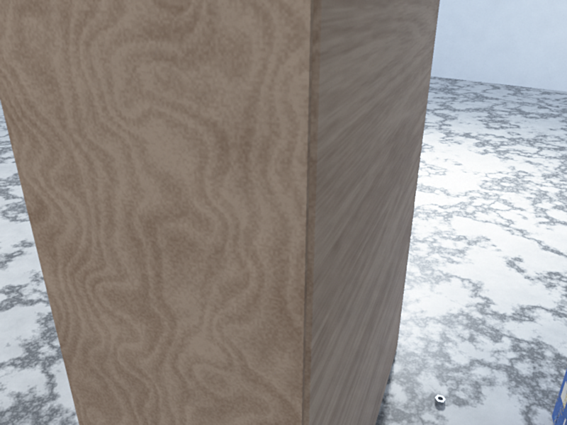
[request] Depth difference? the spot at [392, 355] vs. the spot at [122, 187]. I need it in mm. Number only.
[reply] 498
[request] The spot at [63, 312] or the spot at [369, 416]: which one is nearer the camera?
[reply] spot at [63, 312]
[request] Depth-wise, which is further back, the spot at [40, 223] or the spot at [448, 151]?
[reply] spot at [448, 151]
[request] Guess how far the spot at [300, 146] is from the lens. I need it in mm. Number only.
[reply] 217
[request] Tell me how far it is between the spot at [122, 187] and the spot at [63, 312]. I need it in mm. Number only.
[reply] 124
